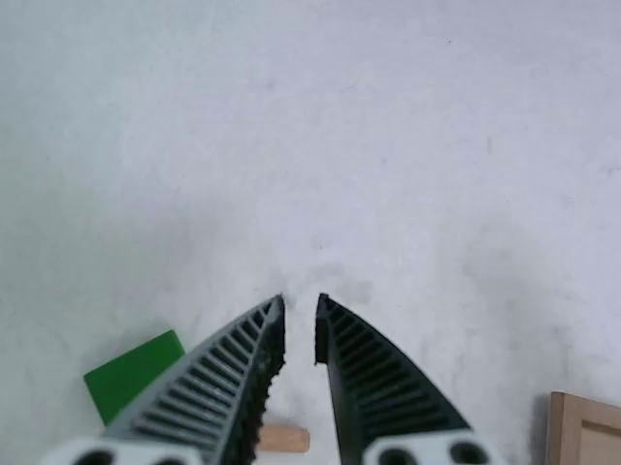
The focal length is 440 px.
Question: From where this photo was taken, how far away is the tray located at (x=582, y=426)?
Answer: 19.9 cm

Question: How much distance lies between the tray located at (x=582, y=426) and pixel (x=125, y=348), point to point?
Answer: 20.3 cm

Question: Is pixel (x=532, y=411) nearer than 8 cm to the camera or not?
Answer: no

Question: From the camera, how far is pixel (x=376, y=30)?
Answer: 23.8 cm

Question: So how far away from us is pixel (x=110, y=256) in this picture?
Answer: 18.1 cm

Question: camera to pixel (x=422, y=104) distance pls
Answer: 23.1 cm

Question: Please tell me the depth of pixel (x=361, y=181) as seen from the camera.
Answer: 21.2 cm

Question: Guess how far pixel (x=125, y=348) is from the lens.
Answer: 17.3 cm

